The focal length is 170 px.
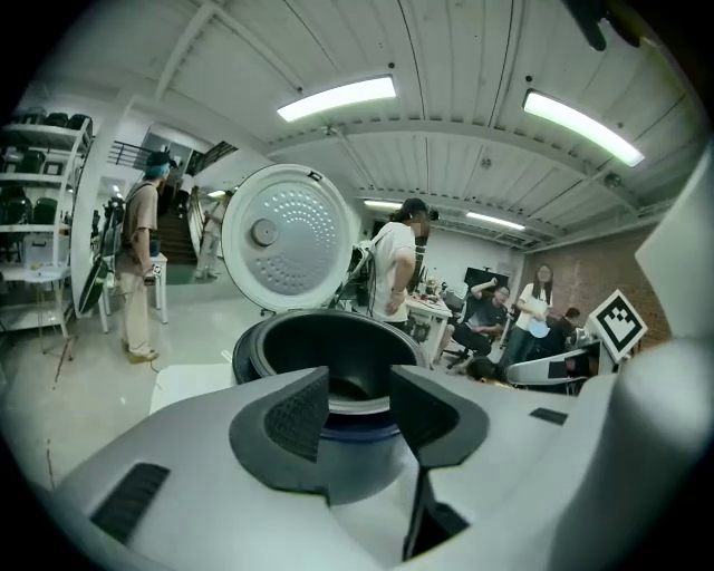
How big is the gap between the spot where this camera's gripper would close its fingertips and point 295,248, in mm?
253

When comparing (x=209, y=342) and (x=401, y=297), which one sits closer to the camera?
(x=401, y=297)

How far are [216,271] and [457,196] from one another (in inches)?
205.09

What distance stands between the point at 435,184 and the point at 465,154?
1.051 meters

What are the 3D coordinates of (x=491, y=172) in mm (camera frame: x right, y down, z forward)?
(2023, -1716, 1870)

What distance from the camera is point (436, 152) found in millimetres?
1912

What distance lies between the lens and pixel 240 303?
2.426 meters

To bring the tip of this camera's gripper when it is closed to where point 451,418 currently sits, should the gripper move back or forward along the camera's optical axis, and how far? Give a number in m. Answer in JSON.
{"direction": "back", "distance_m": 0.060}

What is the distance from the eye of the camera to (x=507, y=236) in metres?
3.597

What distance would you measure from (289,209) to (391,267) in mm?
789

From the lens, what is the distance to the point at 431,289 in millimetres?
2813

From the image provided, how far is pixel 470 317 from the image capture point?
6.996 feet

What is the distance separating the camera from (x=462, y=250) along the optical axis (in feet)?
13.599

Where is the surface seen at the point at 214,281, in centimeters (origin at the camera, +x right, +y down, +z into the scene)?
(-279.7, -7.1, 272.1)

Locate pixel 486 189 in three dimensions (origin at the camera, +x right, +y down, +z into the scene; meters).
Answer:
(2.297, -1.718, 2.329)

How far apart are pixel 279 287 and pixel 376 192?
4.010 meters

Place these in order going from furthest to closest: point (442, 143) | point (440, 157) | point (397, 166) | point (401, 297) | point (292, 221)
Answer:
point (397, 166), point (440, 157), point (442, 143), point (401, 297), point (292, 221)

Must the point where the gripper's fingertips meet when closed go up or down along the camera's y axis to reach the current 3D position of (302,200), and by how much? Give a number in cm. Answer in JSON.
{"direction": "up", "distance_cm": 20.9}

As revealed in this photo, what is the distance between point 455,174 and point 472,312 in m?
2.253

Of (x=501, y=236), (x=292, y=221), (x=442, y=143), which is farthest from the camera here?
(x=501, y=236)

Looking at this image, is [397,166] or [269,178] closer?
[269,178]

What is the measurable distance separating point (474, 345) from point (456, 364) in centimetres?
34.0

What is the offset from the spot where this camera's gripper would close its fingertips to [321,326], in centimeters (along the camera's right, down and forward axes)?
(-7.3, 2.1, 18.8)

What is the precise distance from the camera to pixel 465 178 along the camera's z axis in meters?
2.306

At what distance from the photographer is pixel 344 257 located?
387 mm

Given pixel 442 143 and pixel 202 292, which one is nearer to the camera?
pixel 442 143

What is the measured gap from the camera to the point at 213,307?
6.733ft
